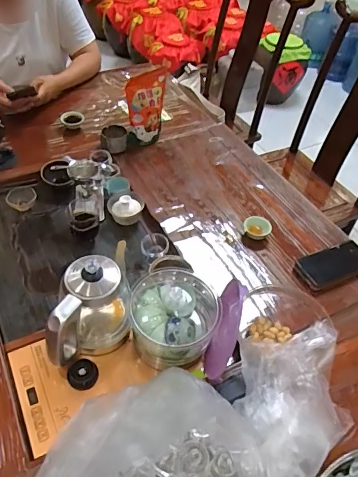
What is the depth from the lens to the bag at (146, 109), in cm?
115.3
